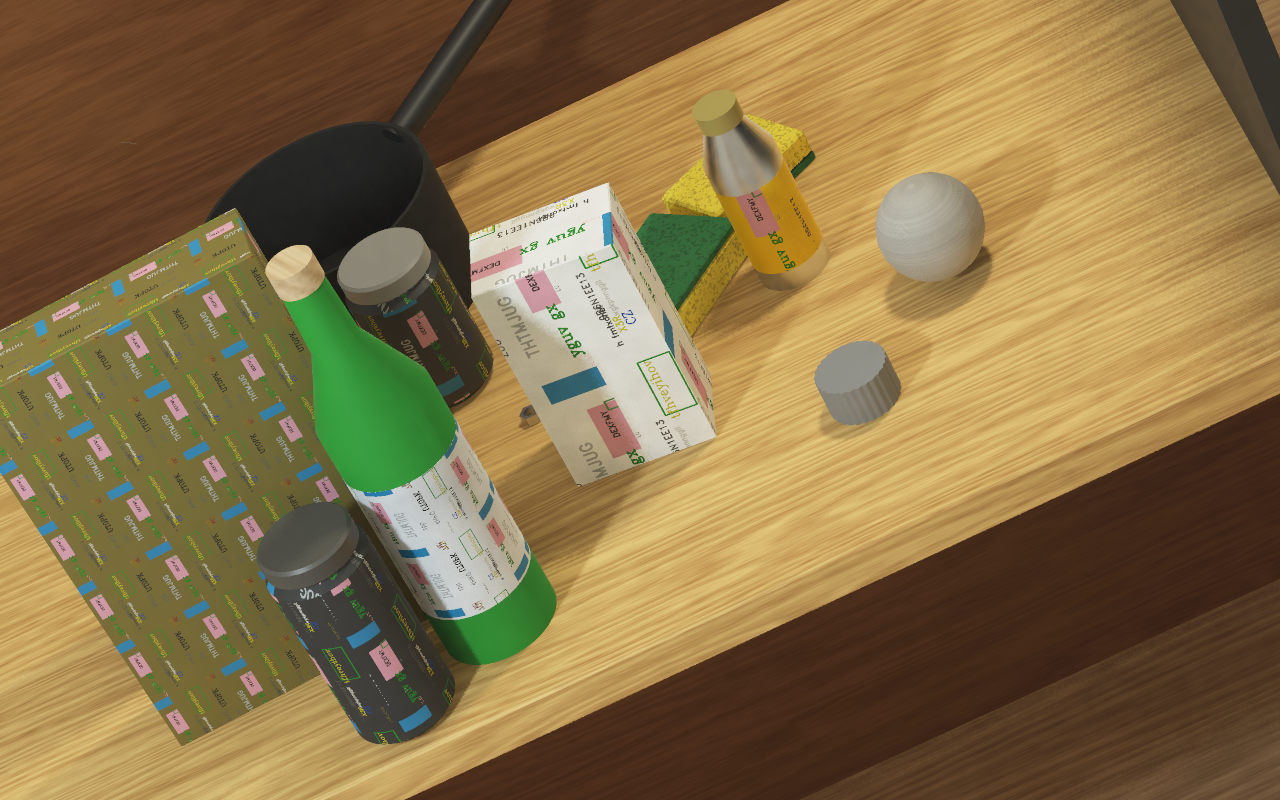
<question>Camera-to-cap near [857, 382] range? A rough figure will do. Reply in plain English.</question>
<answer>Maybe 293 centimeters.</answer>
<question>How far does the camera sit from the bottle near [415, 477]? A rough figure will do. Reply in plain English.</question>
<answer>Depth: 283 centimeters.</answer>
<question>Tell me how far into the scene the box near [592, 335] sits, measured from the camera. A rough figure will do. Reply in plain English.</question>
<answer>I'd estimate 294 centimeters.</answer>
<question>Can you see whether the point at [965, 569] or the jar near [355, 623] is farther from the camera? Reply in plain English.</question>
<answer>It's the point at [965, 569].</answer>
<question>Distance of the point at [387, 133] from the lens? A rough figure will do. Reply in plain English.</question>
<answer>About 324 centimeters.</answer>
